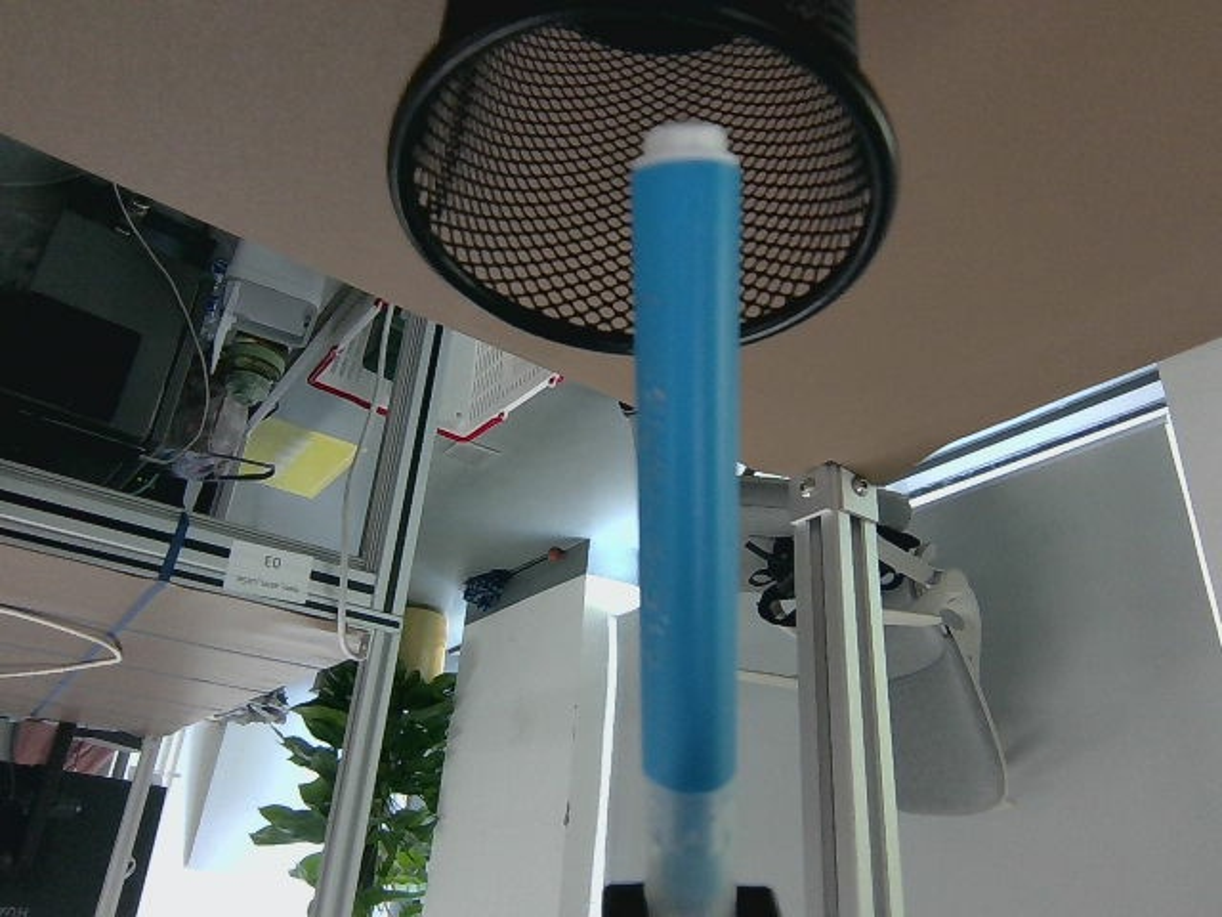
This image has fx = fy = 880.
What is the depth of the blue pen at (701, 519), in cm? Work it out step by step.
Real size ≈ 1.2 cm
Opposite edges: (638, 519), (737, 519)
Size in the image = 737 − 638 = 99 px
Distance from the camera = focal length × real size ÷ size in the image = 880 × 1.2 ÷ 99 = 10.7 cm
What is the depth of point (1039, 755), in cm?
157.8
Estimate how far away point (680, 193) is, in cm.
9.8
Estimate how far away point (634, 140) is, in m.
0.22
